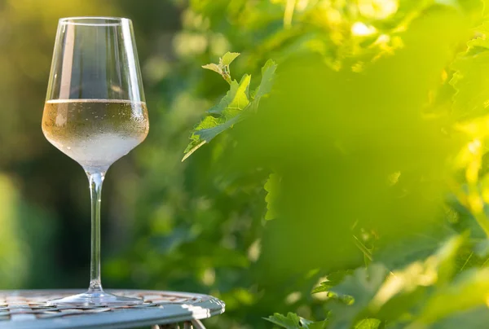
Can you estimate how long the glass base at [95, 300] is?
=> 7.5 centimeters
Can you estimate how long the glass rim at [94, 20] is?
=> 5.8 centimeters
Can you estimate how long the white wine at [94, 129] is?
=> 8.7 centimeters
